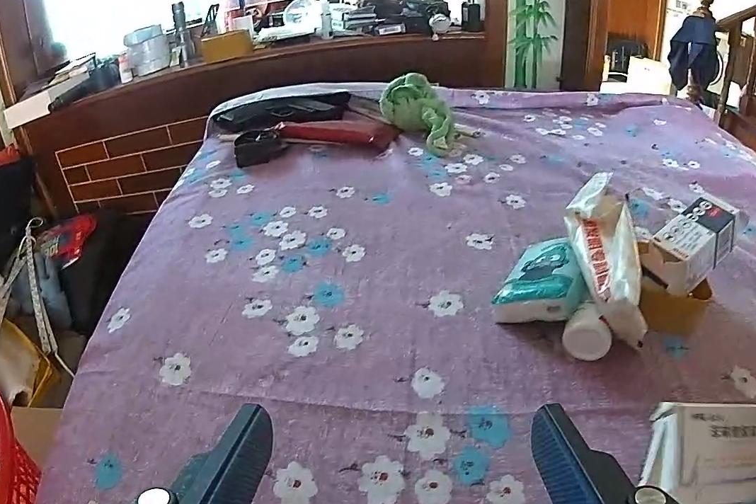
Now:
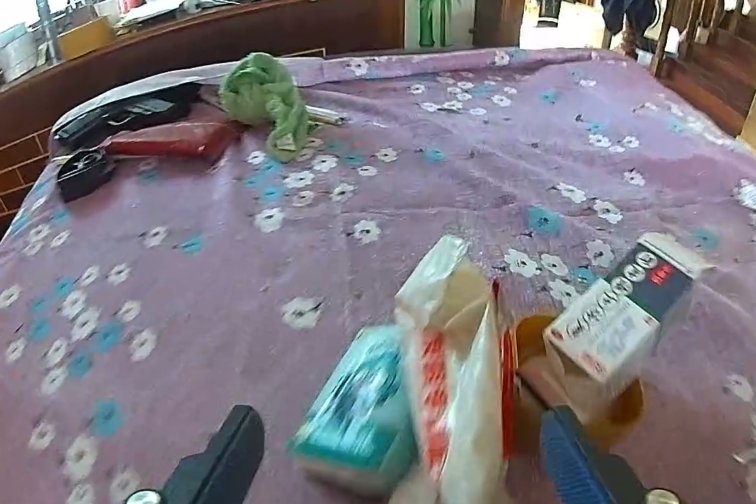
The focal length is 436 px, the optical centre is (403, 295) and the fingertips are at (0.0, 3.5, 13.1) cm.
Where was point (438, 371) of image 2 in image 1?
[597, 243]
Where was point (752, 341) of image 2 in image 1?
out of view
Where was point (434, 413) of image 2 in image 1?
[598, 260]
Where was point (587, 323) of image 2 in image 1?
[674, 234]
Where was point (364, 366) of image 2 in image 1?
[542, 255]
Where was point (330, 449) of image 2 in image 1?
[527, 294]
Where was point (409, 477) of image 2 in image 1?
[580, 310]
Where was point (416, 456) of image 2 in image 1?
[586, 292]
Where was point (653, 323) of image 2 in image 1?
[712, 234]
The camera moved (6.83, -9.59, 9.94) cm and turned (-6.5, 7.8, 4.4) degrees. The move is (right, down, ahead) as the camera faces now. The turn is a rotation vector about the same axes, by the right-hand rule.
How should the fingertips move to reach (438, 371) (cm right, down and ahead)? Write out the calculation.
Match in image 1: (597, 243)
Lens distortion: large, but it mostly cancels out here
With the camera's turn undone = (597, 243) rotated by (6.5, -7.8, -4.4) degrees = (527, 183)
Shift in y = 183 - 371 = -188 px
Pixels from centre = 183 - 295 = -112 px
Depth = (focal length * move down - pixels from centre * move ahead) / shift = (436 * (-9.59) - (-112) * 9.94) / (-188) = (-4181.24 - (-1113.28)) / (-188) = -3067.96 / (-188) = 16.3 cm
Right of the camera = (x - centre x) * depth / focal length = (438 - 403) * 16.3 / 436 = 1.3 cm
Down from the camera = (y - centre y) * depth / focal length = (371 - 295) * 16.3 / 436 = 2.8 cm
From the fingertips = (right, down, depth) - fingertips = (1.3, 2.8, 16.3) - (0.0, 3.5, 13.1) = (1.3, -0.7, 3.2) cm
Between the fingers? no
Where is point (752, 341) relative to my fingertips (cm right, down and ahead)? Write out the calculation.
Match in image 1: out of view, so can't triangulate
Estimated depth: about 22.8 cm
Right of the camera: about 24.2 cm
Down from the camera: about 3.2 cm
From the fingertips = (right, down, depth) - fingertips = (24.2, 3.2, 22.8) - (0.0, 3.5, 13.1) = (24.2, -0.3, 9.7) cm
Between the fingers? no
